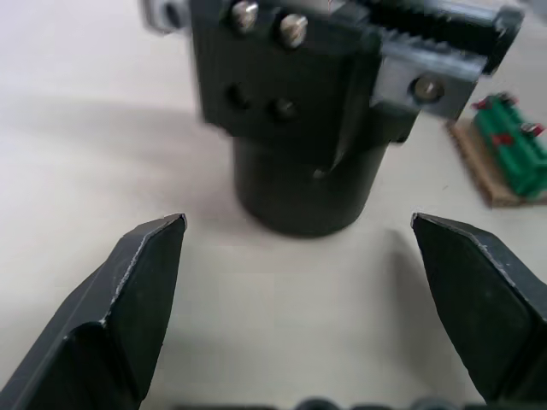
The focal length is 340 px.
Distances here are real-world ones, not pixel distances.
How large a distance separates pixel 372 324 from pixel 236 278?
0.04m

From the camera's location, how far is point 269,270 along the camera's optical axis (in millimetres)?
101

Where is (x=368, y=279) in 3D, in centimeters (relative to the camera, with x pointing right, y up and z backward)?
(2.8, -2.3, -10.1)

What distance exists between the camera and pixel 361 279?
0.10m

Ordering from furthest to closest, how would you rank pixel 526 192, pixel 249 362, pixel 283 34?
pixel 526 192, pixel 249 362, pixel 283 34

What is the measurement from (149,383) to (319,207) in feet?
0.20

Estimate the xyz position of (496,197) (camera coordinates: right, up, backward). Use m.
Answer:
(0.081, 0.002, -0.122)

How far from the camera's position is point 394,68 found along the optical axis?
0.06 metres

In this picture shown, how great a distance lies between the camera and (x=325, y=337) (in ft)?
0.29

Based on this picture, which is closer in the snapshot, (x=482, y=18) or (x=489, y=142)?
(x=482, y=18)

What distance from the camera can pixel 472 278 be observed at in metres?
0.07

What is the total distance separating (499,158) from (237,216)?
105 mm

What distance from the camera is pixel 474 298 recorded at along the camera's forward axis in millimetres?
71

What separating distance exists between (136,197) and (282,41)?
2.98 inches

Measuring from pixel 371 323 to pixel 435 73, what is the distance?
0.211 ft

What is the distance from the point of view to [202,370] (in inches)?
3.07

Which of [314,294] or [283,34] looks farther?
[314,294]

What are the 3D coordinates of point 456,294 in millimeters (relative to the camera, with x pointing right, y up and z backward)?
(42, -21, -77)

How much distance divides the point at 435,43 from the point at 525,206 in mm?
96

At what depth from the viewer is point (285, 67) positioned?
0.06 metres

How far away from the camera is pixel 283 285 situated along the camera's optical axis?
0.10 meters

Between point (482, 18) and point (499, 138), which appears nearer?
point (482, 18)

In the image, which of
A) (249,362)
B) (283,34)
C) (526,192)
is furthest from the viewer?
(526,192)
